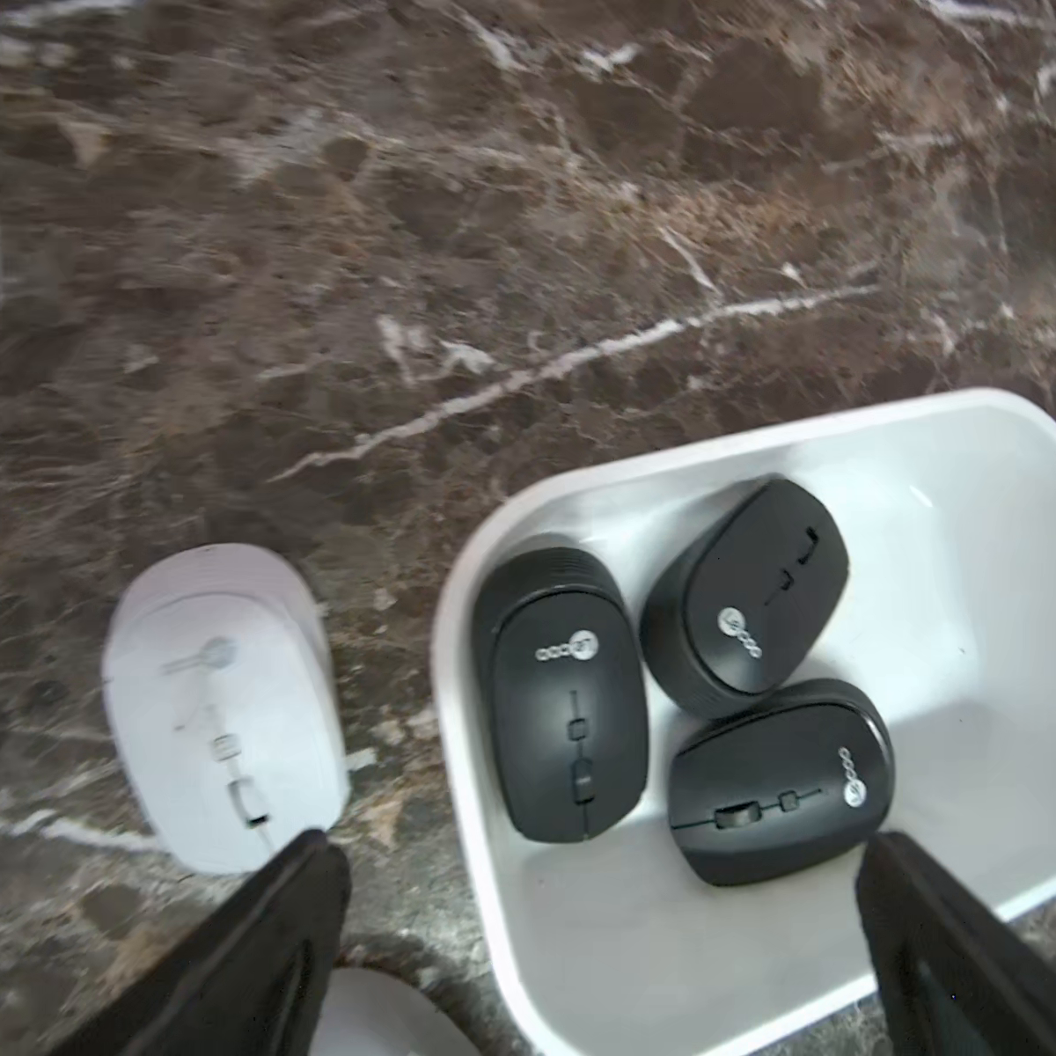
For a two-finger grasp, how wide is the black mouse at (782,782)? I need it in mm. 58 millimetres.
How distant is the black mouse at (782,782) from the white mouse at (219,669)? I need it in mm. 188 millimetres.
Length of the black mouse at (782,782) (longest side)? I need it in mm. 89 millimetres.
